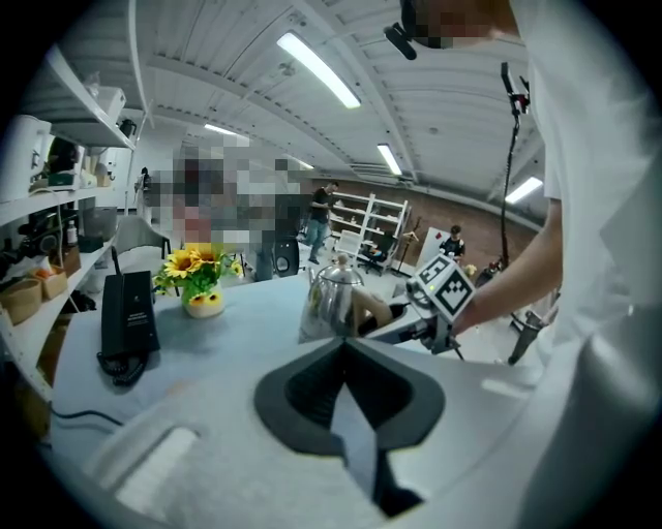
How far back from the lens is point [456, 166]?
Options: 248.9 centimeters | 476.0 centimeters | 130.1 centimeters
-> 248.9 centimeters
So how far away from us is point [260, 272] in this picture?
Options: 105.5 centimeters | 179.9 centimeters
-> 179.9 centimeters
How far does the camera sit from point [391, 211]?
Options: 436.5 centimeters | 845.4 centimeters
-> 436.5 centimeters
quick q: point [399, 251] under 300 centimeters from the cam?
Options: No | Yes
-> No
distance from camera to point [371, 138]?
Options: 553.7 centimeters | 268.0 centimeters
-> 268.0 centimeters
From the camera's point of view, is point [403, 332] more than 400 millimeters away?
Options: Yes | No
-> No
